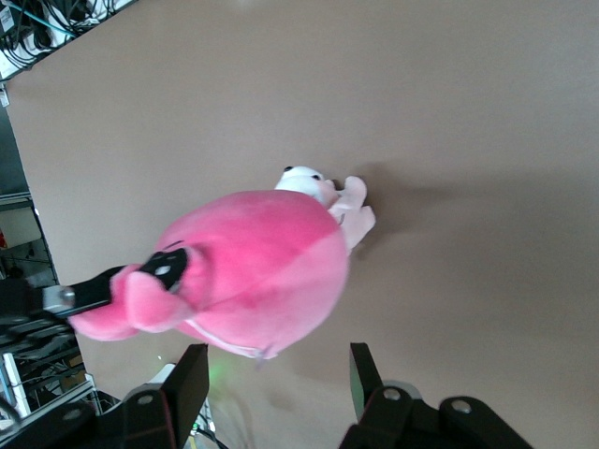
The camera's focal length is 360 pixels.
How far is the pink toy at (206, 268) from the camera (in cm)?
27.8
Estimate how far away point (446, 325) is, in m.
0.595
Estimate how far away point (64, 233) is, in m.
1.307
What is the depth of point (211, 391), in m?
1.032
